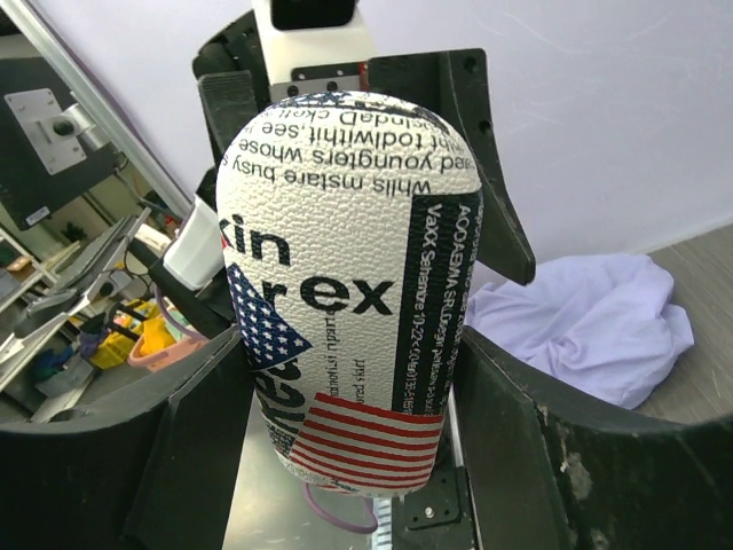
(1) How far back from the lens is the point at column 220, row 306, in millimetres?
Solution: about 547 mm
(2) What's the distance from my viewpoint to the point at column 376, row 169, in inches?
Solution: about 3.5 in
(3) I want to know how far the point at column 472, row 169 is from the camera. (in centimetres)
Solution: about 9.2 cm
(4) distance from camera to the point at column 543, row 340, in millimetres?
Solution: about 601 mm
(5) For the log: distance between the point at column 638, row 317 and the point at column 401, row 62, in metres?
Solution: about 0.435 m
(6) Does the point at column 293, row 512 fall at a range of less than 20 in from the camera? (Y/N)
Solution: N
